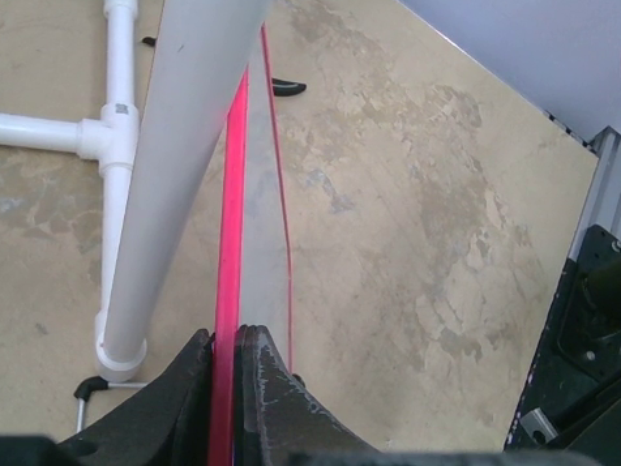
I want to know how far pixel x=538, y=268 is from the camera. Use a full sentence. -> The distance between the lens and pixel x=538, y=268 is 25.2 inches.
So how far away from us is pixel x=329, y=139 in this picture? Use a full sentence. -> The picture puts pixel x=329, y=139 at a depth of 23.8 inches.
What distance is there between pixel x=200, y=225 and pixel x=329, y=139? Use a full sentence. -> A straight line from pixel x=200, y=225 to pixel x=329, y=139 would be 7.4 inches long.
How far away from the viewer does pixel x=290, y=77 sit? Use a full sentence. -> Pixel x=290, y=77 is at a depth of 24.6 inches.
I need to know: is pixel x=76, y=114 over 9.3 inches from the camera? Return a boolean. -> true
